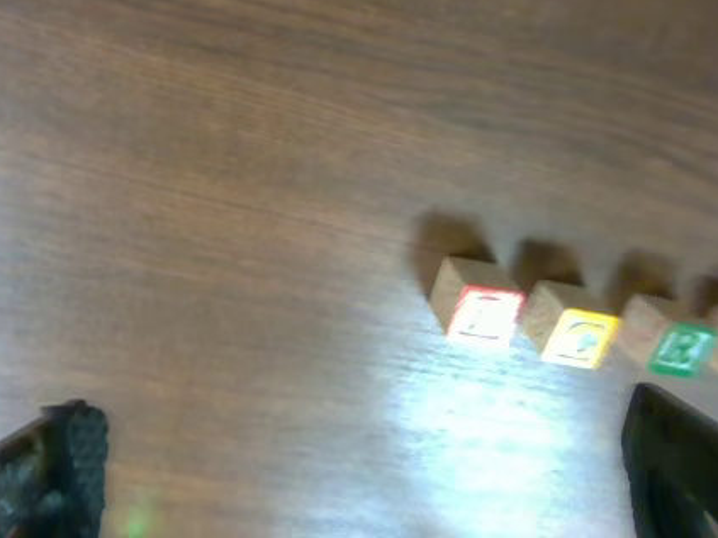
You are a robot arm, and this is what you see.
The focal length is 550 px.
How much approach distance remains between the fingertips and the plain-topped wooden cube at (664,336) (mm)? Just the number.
152
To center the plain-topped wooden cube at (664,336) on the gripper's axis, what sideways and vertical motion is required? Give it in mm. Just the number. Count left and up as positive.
[-158, -95]
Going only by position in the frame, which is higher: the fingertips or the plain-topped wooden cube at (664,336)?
the plain-topped wooden cube at (664,336)
